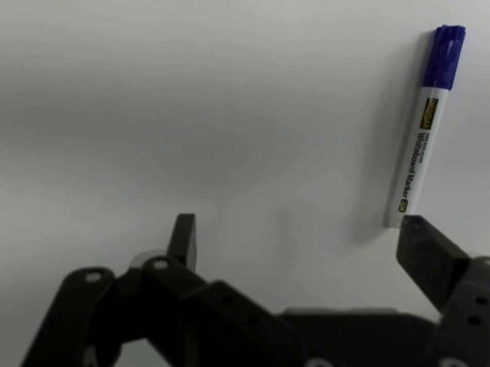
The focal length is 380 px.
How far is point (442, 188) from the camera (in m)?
0.265
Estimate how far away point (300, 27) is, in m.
0.230
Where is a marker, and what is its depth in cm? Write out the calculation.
Location: (416, 150)
Edge pixels: (396, 227), (452, 25)
Span in pixels = √((452 − 396)² + (227 − 25)²) = 210 px
Actual span ≈ 13.0 cm
Depth = focal length × actual span / span in pixels = 380 × 13.0 / 210 = 23.5 cm
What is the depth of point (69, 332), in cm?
8.7
